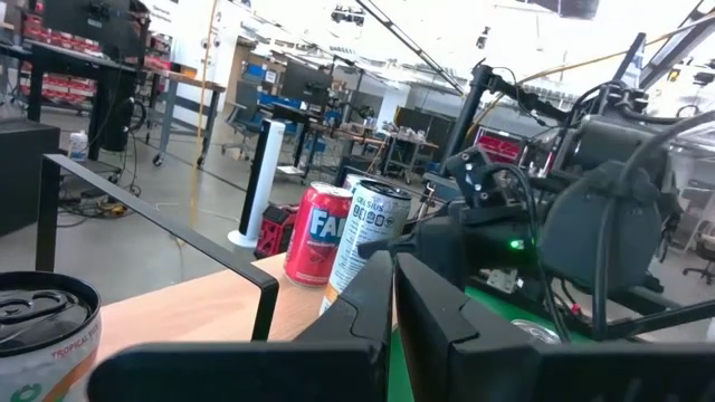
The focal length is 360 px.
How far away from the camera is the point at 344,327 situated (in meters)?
0.062

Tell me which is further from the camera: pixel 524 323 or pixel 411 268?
pixel 524 323

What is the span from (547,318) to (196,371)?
0.776 m

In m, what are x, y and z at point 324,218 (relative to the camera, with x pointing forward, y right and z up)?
(0.414, -0.041, -0.016)

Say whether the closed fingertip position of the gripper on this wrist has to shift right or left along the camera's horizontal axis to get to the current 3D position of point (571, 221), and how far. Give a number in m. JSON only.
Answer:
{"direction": "right", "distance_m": 0.119}

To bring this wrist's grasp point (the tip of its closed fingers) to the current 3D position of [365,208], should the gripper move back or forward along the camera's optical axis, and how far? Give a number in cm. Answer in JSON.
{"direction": "forward", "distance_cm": 21.9}

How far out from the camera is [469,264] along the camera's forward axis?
1.002ft

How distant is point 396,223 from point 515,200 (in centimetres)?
10.5

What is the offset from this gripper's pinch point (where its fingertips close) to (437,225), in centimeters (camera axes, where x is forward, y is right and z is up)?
(15.9, 4.7, 0.4)

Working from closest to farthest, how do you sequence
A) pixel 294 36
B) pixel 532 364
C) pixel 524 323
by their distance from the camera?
pixel 532 364 → pixel 524 323 → pixel 294 36

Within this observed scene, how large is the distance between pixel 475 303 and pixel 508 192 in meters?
0.258

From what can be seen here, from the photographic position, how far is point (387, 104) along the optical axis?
16.389ft

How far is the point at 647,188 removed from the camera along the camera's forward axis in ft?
0.686

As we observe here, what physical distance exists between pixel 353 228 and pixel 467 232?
0.337 feet

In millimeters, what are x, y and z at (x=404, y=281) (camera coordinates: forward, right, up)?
(86, 11, -19)

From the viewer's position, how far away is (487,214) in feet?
0.988

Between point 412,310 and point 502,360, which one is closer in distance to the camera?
point 502,360

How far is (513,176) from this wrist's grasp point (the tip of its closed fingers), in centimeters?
23.2

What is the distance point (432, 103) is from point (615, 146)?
4.859m

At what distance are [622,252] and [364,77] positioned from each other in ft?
16.769

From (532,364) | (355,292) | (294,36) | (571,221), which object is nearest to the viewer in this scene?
(532,364)

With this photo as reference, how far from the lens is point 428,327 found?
7.0 centimetres

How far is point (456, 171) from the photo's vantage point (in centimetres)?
31.1

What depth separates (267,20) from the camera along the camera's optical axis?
4.795 metres

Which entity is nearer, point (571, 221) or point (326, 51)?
point (571, 221)

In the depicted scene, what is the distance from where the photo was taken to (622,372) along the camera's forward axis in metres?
0.035

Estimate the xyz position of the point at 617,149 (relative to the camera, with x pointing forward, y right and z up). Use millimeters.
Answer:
(269, 192, 41)
